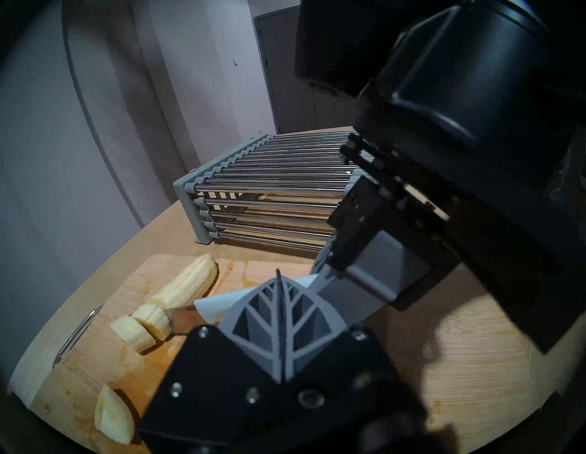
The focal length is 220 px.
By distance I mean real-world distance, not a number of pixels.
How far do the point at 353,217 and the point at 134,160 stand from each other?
1855 mm

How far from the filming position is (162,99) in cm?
163.4

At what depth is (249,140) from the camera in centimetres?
36.5

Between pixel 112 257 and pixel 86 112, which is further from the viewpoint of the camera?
pixel 86 112

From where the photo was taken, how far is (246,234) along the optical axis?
27.0cm

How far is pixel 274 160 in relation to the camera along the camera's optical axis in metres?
0.272

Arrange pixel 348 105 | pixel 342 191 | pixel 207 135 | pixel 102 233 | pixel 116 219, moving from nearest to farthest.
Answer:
pixel 342 191
pixel 102 233
pixel 116 219
pixel 207 135
pixel 348 105

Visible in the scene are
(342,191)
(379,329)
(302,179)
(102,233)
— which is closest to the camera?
(379,329)

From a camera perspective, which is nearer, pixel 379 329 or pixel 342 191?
pixel 379 329

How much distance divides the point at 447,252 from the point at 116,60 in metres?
2.076

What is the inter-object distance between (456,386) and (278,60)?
449.3cm

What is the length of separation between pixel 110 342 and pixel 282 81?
4.403m

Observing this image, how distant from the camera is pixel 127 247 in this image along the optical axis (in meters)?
0.331

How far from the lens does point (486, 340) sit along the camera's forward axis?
114 mm

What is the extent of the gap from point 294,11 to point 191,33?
2.363 m

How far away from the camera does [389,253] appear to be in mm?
79

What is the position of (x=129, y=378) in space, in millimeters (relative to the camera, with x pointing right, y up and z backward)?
(-115, -112, -135)

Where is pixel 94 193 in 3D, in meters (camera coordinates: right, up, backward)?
(-1.026, 0.170, -1.047)

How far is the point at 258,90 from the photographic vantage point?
352.3cm

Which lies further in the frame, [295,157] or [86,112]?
[86,112]

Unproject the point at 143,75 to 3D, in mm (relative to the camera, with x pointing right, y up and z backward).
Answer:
(-1111, 1162, -1491)

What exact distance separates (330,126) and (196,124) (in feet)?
9.038

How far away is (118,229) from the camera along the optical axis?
118.9 centimetres
